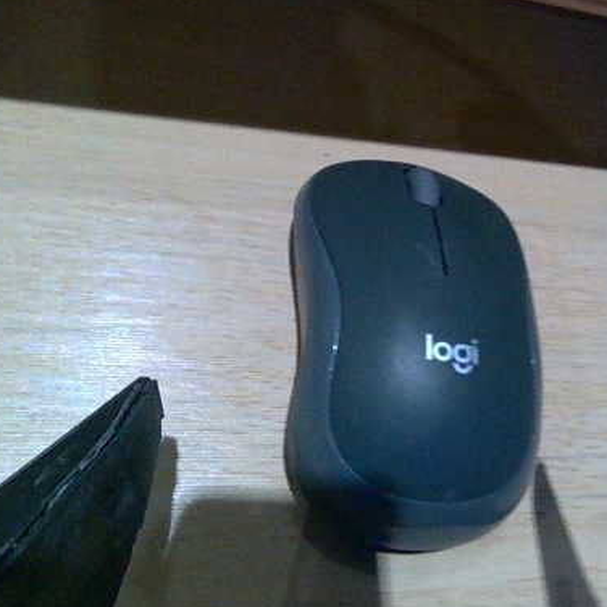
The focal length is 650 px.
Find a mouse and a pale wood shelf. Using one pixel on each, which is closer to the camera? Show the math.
Mouse: at (415, 351), depth: about 12.1 cm
Pale wood shelf: at (10, 236), depth: about 14.3 cm
Compare the depths: 12.1 < 14.3
Closer to the camera: mouse
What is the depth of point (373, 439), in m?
0.12
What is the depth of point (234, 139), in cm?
17.3
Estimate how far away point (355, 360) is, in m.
0.12
